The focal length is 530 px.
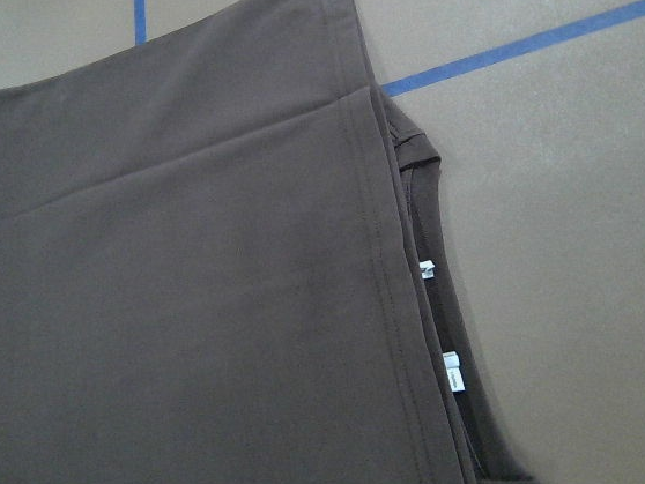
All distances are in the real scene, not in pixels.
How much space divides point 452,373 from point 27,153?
0.361 metres

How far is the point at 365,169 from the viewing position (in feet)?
1.045

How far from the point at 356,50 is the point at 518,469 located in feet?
0.850

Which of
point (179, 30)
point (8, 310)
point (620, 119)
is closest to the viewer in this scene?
point (620, 119)

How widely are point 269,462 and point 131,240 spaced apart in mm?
173

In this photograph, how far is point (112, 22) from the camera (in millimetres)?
436

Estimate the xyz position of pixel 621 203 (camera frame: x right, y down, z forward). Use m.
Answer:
(0.148, -0.019, 0.269)

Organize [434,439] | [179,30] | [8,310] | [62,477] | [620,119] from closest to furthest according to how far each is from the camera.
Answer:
[434,439]
[620,119]
[62,477]
[8,310]
[179,30]

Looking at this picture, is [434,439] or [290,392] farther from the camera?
[290,392]

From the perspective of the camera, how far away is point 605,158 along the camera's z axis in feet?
0.911

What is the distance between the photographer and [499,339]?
267 millimetres

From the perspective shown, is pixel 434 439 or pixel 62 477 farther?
pixel 62 477

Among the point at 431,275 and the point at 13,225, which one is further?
the point at 13,225

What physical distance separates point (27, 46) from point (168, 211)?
0.792 ft

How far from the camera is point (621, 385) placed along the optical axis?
0.245 metres

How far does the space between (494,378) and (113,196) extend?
0.905 ft

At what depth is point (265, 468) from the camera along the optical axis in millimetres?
282

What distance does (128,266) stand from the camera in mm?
353

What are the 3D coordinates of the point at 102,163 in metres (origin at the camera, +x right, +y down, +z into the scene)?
(-0.162, -0.058, 0.389)

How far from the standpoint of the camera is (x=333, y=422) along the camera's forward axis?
0.279 meters

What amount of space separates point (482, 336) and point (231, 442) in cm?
14.7

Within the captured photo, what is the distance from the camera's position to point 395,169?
1.022 ft

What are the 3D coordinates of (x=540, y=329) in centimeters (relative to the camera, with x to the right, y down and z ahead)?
(10.6, 4.3, 26.2)
